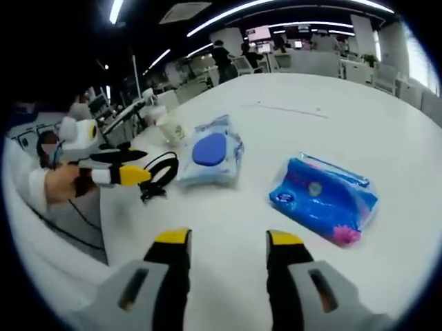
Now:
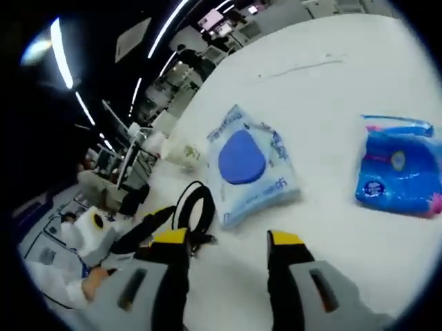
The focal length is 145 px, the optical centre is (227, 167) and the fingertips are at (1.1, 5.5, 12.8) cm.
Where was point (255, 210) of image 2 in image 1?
[202, 184]
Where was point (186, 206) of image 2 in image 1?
[156, 167]
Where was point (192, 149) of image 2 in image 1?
[181, 129]
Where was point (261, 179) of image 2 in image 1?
[215, 166]
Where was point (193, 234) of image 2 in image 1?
[152, 186]
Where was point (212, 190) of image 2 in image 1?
[180, 163]
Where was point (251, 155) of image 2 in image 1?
[217, 150]
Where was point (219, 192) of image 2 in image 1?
[184, 165]
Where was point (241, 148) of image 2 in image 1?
[213, 143]
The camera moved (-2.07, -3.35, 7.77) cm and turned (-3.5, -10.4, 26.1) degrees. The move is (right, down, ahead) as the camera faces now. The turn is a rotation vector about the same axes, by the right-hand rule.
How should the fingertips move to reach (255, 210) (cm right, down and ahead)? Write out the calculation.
In image 1: (202, 184)
Lens distortion: small
Corrected for the turn = (202, 184) rotated by (3.5, 10.4, -26.1) degrees = (236, 178)
Shift in y = 178 − 210 = -32 px
Pixels from centre = 178 − 167 = 11 px
Depth = (focal length × move down − pixels from centre × move ahead) ÷ shift = (145 × (-3.35) − 11 × 7.77) ÷ (-32) = (-485.75 − 85.47) ÷ (-32) = -571.22 ÷ (-32) = 17.9 cm
Right of the camera ≈ 3.7 cm
Down from the camera ≈ 5.5 cm
From the fingertips = (right, down, depth) − fingertips = (3.7, 5.5, 17.9) − (1.1, 5.5, 12.8) = (2.6, 0.0, 5.1) cm
If I closed now, would that point be between the fingertips? no
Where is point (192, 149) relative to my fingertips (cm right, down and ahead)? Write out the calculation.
In image 1: (181, 129)
Lens distortion: too large to triangulate
Depth ≈ 29.8 cm
Right of the camera ≈ -7.4 cm
Down from the camera ≈ -3.9 cm
From the fingertips = (right, down, depth) − fingertips = (-7.4, -3.9, 29.8) − (1.1, 5.5, 12.8) = (-8.5, -9.4, 17.0) cm
If I closed now, would that point be between the fingertips? no
